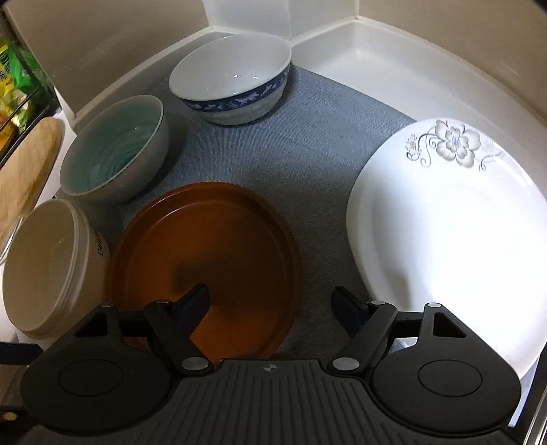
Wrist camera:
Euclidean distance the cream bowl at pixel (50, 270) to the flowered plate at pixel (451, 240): 36.6 centimetres.
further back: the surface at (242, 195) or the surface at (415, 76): The surface at (415, 76).
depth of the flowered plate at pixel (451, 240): 16.9 centimetres.
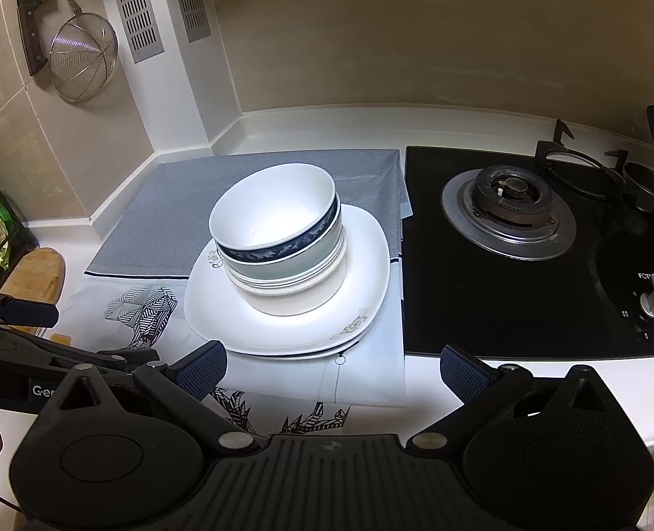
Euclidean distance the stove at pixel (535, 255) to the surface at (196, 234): 47.0 centimetres.
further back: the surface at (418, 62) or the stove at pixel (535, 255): The surface at (418, 62).
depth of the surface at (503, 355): 26.9 centimetres.
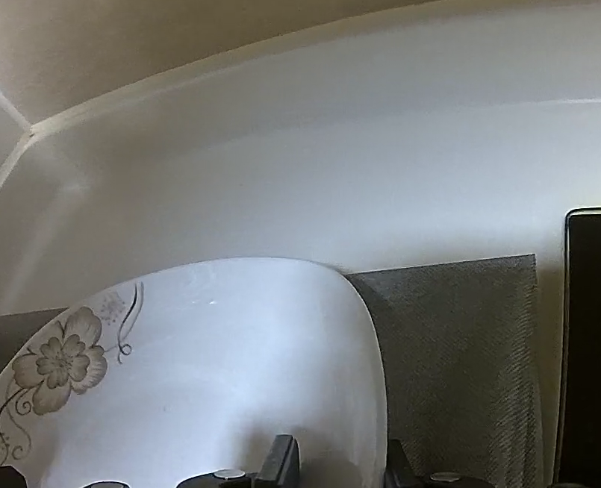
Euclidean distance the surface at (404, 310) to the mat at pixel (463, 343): 2.4 centimetres.
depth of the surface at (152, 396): 18.8 centimetres.
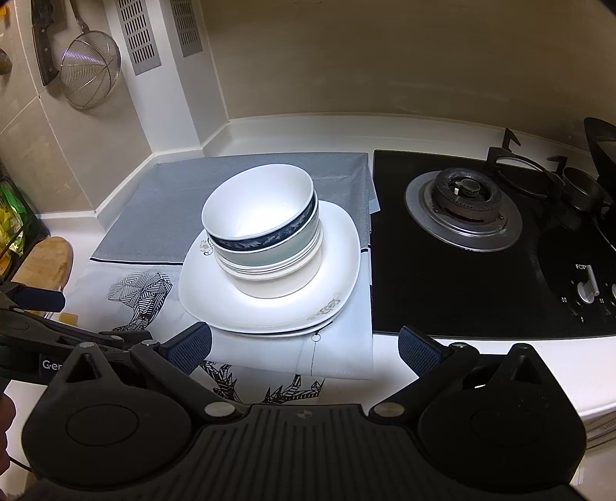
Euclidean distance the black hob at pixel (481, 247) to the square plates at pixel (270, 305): 29.3 centimetres.
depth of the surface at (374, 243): 37.5 centimetres.
